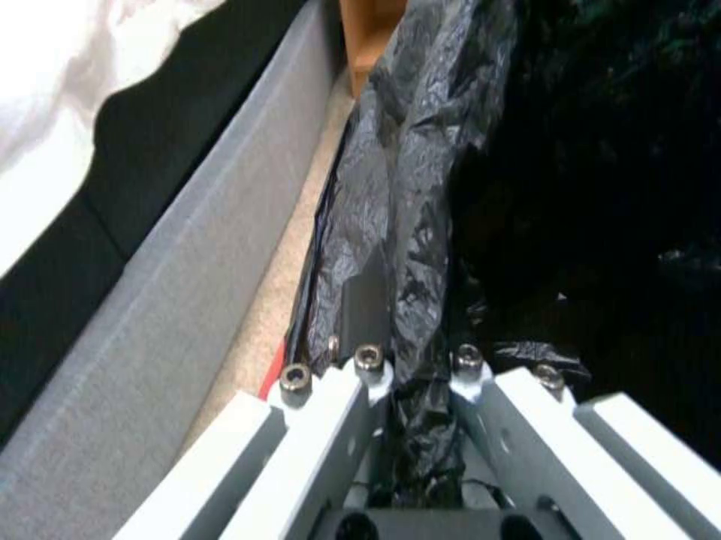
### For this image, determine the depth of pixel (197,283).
50 centimeters.

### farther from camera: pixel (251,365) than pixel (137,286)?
Yep.

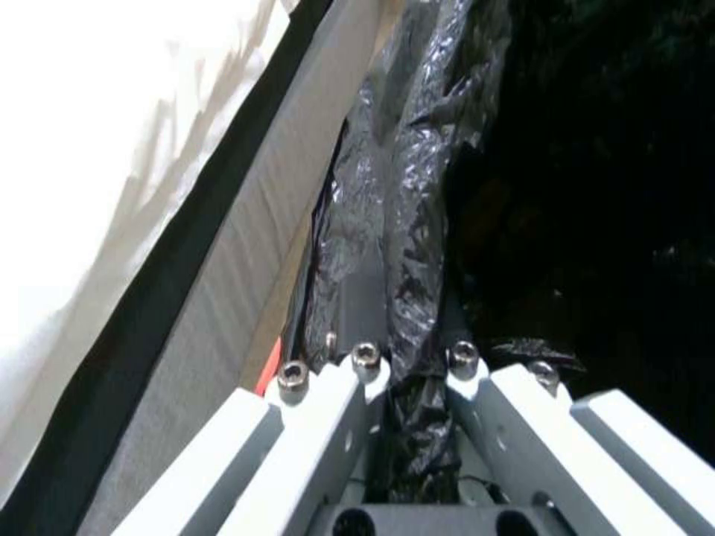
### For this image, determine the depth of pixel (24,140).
23 centimeters.

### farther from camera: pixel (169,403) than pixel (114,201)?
Yep.

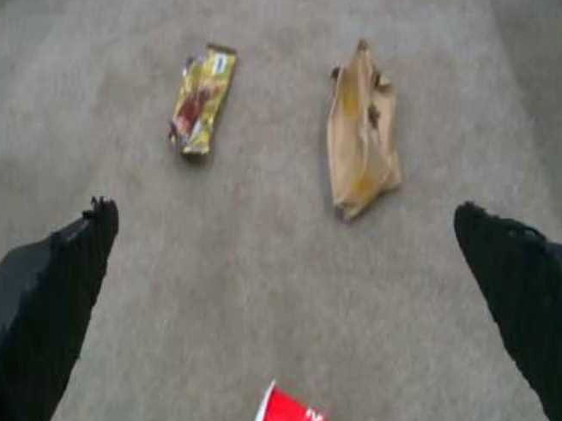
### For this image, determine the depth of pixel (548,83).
59 centimeters.

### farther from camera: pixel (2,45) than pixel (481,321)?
Yep.

